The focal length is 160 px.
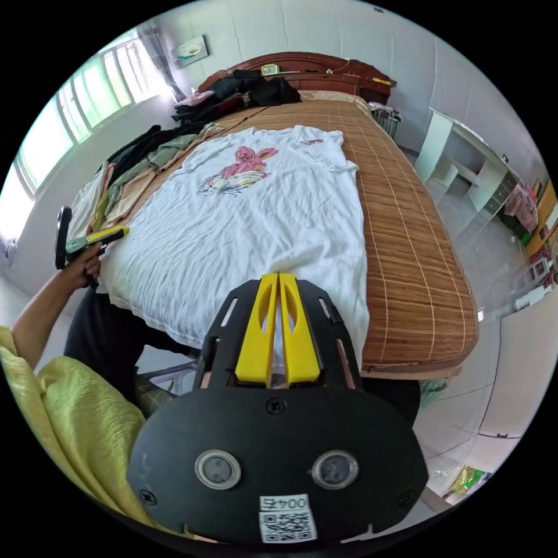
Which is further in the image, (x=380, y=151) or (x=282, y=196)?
(x=380, y=151)

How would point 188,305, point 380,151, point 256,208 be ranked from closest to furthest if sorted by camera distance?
1. point 188,305
2. point 256,208
3. point 380,151

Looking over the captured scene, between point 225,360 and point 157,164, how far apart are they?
31.91 inches

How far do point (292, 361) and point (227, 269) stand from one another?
0.15 metres

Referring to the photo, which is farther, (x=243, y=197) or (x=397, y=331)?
(x=243, y=197)

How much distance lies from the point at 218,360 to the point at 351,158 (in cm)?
50.0

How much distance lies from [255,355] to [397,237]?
27.1 centimetres

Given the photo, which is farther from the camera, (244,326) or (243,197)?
(243,197)

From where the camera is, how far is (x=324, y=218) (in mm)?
242

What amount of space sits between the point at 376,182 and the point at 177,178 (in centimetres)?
56.0

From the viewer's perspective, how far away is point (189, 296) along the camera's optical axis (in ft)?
0.59

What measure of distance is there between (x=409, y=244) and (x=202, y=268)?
309mm

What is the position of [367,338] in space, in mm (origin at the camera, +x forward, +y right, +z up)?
(147, 91, -57)

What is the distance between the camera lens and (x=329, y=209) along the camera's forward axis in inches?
9.85

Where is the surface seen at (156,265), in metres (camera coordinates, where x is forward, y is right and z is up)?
(0.207, -0.189, 0.026)

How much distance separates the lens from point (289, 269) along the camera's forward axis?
0.594 feet

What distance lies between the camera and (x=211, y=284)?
182 millimetres

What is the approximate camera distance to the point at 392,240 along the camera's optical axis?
0.692 ft

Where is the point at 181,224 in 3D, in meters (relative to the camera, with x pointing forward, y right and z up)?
(0.276, -0.194, 0.117)

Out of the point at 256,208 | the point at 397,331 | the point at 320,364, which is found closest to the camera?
the point at 320,364

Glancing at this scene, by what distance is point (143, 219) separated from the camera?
12.61 inches

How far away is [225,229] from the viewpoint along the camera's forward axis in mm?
246

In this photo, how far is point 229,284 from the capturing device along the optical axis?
0.585ft
